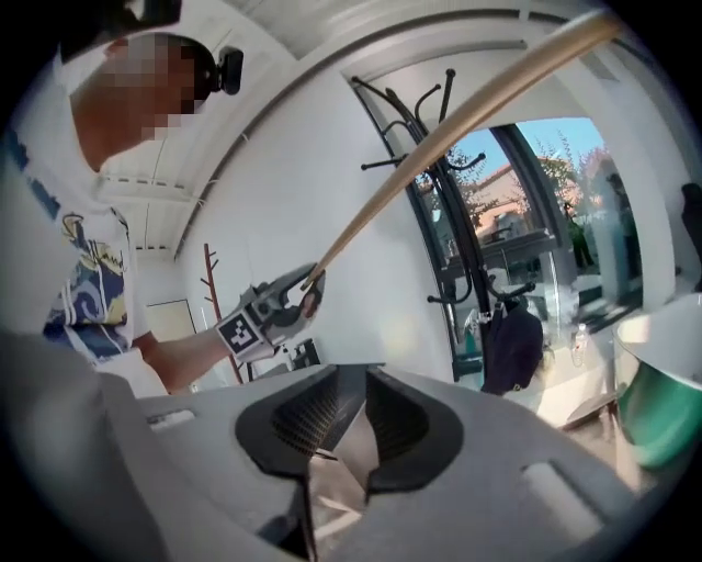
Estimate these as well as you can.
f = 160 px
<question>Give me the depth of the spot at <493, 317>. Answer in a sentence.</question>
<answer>The spot at <493, 317> lies at roughly 302 millimetres from the camera.</answer>
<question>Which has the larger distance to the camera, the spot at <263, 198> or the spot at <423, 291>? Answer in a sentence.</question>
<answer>Of the pair the spot at <263, 198> and the spot at <423, 291>, the one farther out is the spot at <263, 198>.</answer>
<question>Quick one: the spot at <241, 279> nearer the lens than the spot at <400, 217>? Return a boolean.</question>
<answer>false</answer>
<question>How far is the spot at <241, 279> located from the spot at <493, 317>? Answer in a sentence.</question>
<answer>As the crow flies, the spot at <241, 279> to the spot at <493, 317> is 1483 millimetres.</answer>
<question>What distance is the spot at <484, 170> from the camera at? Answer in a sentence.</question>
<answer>Along the camera's viewing axis, the spot at <484, 170> is 702 millimetres out.</answer>
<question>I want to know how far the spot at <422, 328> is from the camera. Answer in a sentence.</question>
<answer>The estimated depth of the spot at <422, 328> from the camera is 654 millimetres.</answer>
